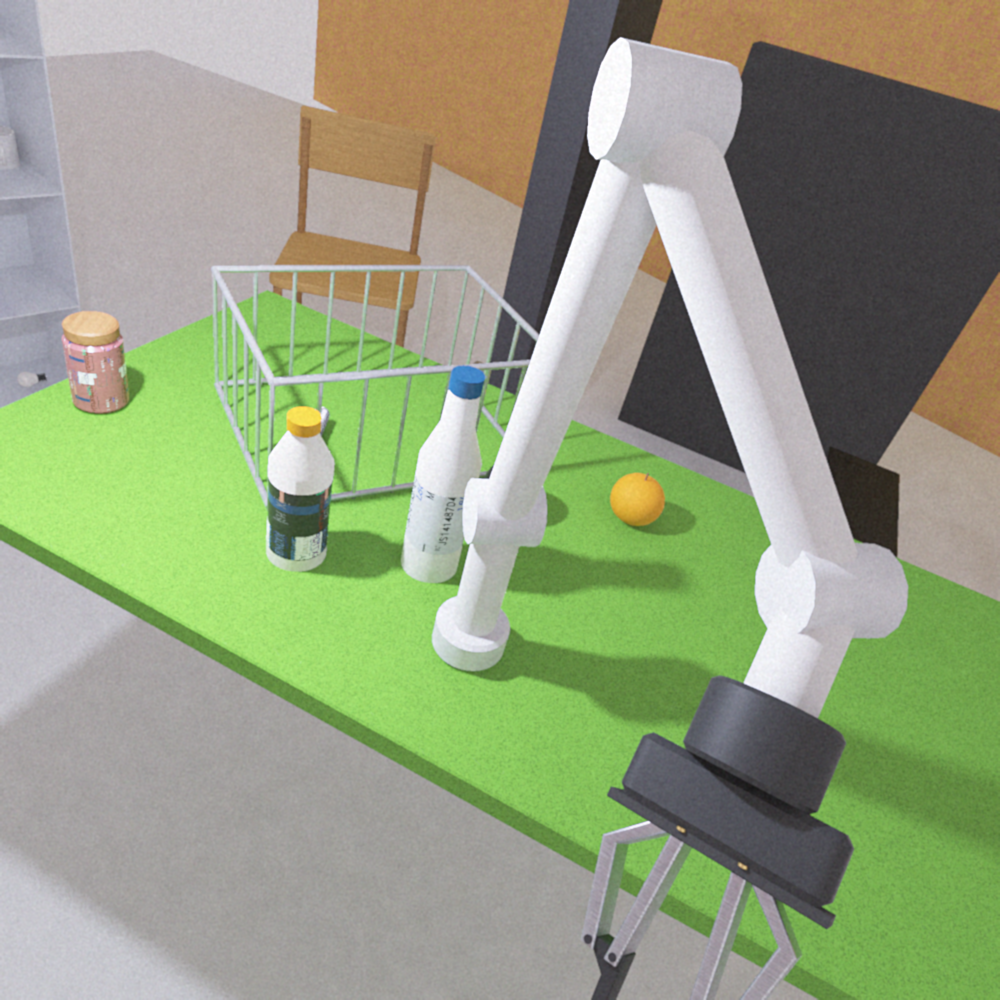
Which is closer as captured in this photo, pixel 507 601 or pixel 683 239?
pixel 683 239

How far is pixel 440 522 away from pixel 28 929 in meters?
1.129

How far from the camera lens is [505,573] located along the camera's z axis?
65.5 centimetres

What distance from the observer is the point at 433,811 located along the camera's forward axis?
5.153 feet

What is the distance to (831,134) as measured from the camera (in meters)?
2.209

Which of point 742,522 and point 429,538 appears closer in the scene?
point 429,538

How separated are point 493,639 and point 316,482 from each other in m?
0.217

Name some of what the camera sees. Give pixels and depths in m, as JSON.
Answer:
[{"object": "jar", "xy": [95, 362], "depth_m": 0.843}]

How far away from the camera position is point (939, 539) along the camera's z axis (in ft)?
9.127

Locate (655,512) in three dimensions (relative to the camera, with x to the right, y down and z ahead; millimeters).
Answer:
(184, 15, 906)

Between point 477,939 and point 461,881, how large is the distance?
10.7 cm

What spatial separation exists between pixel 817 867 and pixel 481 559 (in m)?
0.349

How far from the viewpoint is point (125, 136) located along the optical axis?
4.276 metres

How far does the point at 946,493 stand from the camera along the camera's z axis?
3059 millimetres

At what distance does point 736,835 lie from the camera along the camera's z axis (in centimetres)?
38.4

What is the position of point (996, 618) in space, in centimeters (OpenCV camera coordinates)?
(61.3, 14.6, 94.3)

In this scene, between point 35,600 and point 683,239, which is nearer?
point 683,239

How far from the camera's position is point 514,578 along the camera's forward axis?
82.0 centimetres
